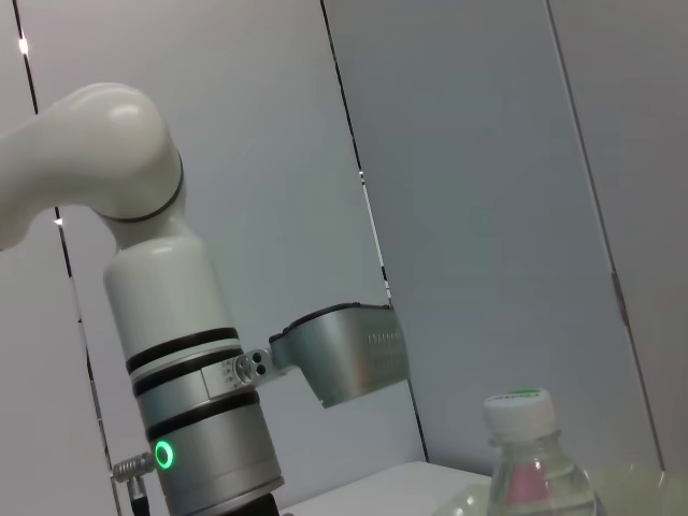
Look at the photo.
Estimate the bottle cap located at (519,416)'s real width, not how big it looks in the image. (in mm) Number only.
30
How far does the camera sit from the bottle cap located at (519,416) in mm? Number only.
296
